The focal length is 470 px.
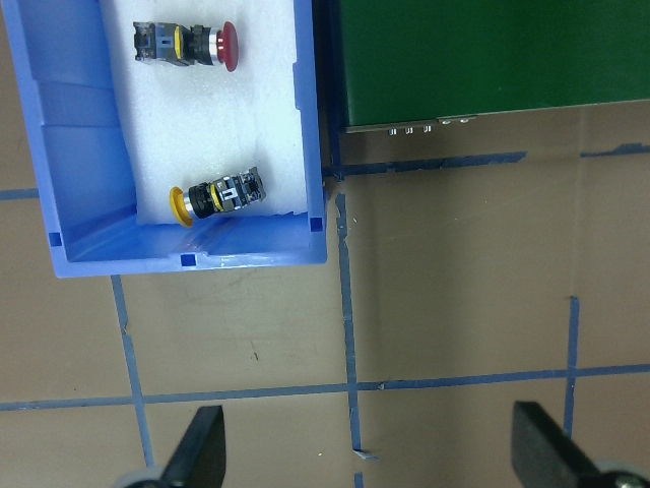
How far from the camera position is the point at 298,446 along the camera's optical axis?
0.540m

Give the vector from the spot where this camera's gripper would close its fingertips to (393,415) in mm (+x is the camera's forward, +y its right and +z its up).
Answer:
(369, 60, -135)

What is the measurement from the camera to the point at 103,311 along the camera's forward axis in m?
0.498

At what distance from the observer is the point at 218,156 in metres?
0.426

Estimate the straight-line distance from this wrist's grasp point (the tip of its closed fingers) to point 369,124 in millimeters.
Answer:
272

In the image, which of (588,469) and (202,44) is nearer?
(588,469)

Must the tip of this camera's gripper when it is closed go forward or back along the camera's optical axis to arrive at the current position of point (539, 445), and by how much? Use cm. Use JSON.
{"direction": "back", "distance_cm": 3.5}

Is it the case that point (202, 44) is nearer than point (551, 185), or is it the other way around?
point (202, 44)

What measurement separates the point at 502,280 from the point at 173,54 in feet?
1.240

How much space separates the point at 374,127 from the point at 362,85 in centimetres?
3.4

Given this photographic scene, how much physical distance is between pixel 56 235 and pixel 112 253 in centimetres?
4.0

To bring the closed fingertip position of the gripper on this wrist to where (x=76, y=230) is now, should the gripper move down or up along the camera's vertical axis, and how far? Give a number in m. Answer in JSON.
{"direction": "up", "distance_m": 0.068}

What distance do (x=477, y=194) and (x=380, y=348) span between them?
19.1cm

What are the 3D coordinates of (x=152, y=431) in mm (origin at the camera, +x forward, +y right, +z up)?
(535, -201, -215)

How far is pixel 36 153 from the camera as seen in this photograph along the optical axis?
324 mm

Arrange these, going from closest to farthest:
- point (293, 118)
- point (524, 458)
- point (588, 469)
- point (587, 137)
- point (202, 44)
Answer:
point (588, 469)
point (524, 458)
point (202, 44)
point (293, 118)
point (587, 137)

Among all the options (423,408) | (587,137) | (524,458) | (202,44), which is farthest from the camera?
(423,408)

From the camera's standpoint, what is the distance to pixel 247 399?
0.524 metres

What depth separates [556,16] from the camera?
36.2cm

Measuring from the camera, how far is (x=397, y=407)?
1.727 ft

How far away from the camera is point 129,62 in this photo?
40.9 centimetres

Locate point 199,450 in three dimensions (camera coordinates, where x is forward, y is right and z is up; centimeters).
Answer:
(11.9, -3.3, -5.3)

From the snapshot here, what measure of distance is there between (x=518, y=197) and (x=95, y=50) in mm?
408

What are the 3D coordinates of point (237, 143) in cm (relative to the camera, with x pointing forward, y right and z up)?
(42.3, -8.3, 9.0)

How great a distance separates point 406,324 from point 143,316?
0.280m

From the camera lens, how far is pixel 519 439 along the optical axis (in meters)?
0.139

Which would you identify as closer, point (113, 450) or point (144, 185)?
point (144, 185)
